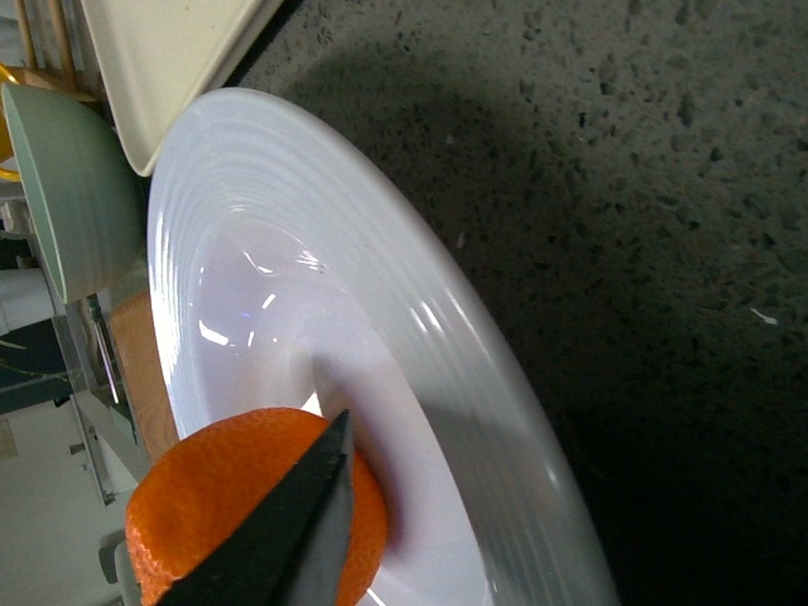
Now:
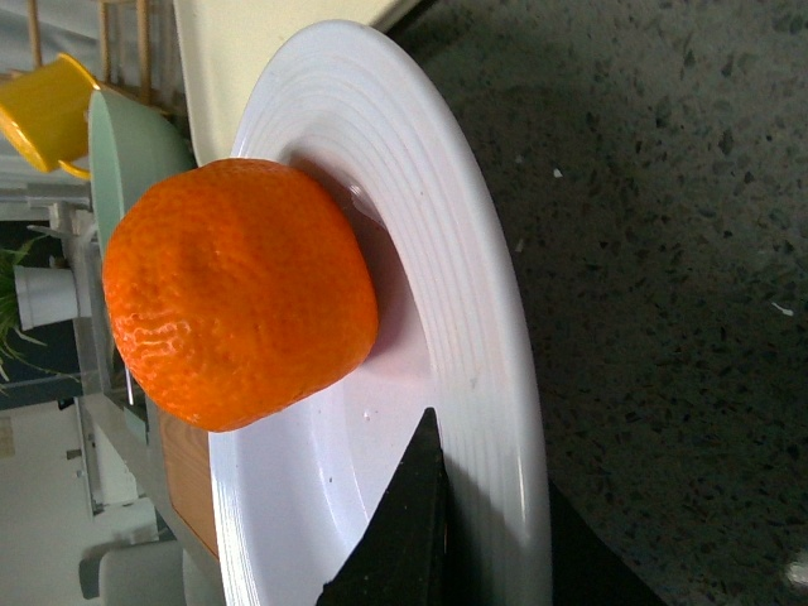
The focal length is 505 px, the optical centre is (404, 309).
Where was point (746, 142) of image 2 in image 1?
[710, 108]
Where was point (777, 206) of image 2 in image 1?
[752, 190]
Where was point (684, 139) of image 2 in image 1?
[635, 108]
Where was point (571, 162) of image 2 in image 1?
[507, 141]
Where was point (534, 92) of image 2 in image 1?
[458, 58]
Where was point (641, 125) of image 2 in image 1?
[583, 93]
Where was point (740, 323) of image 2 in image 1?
[714, 332]
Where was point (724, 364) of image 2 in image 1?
[698, 379]
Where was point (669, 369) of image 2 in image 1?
[636, 384]
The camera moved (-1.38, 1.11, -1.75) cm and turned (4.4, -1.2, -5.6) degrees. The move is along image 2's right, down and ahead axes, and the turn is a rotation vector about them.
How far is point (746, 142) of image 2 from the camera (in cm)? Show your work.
Match in image 1: (710, 108)
Lens distortion: small
Corrected for the turn = (710, 108) rotated by (-4.4, 1.2, 5.6) degrees = (733, 180)
Shift in y = 180 − 142 = 38 px
Pixels from centre = 180 − 309 = -129 px
Depth = (focal length × move down − pixels from centre × move ahead) / shift = (505 × 1.11 − (-129) × (-1.75)) / 38 = (560.55 − 225.75) / 38 = 334.8 / 38 = 8.8 cm
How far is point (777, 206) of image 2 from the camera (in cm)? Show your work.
Match in image 1: (752, 190)
Lens distortion: small
Corrected for the turn = (752, 190) rotated by (-4.4, 1.2, 5.6) degrees = (771, 264)
Shift in y = 264 − 206 = 58 px
Pixels from centre = 264 − 309 = -45 px
Depth = (focal length × move down − pixels from centre × move ahead) / shift = (505 × 1.11 − (-45) × (-1.75)) / 58 = (560.55 − 78.75) / 58 = 481.8 / 58 = 8.3 cm
